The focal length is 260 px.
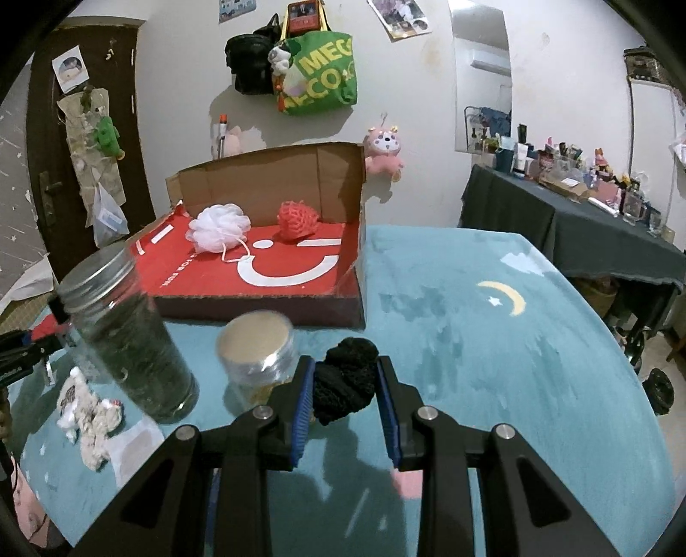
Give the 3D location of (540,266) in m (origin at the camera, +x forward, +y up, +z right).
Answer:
(0.308, 0.045, 0.291)

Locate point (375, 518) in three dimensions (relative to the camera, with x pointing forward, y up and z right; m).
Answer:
(0.107, -0.123, 0.018)

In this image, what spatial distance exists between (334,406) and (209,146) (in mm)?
1458

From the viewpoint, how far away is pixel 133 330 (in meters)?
0.116

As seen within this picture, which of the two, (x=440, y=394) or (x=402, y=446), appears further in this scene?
(x=440, y=394)

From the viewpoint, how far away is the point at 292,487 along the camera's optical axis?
0.407 feet

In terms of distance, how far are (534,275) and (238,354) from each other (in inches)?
14.29

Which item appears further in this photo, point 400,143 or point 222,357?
point 400,143

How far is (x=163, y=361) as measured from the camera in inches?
5.50

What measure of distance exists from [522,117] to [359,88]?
0.800 m

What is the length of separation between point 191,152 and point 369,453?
1546 mm

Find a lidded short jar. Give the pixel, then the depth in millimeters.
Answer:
(257, 347), 115 millimeters

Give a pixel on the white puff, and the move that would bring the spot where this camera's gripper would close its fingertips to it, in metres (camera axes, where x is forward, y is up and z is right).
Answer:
[220,227], offset (0.215, 0.138, -0.182)

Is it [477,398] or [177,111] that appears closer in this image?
[477,398]

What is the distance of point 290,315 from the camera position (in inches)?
8.92

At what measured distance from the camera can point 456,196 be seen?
1.136 metres

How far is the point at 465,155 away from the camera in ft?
3.306

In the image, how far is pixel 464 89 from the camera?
0.811 m

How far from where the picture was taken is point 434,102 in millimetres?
878
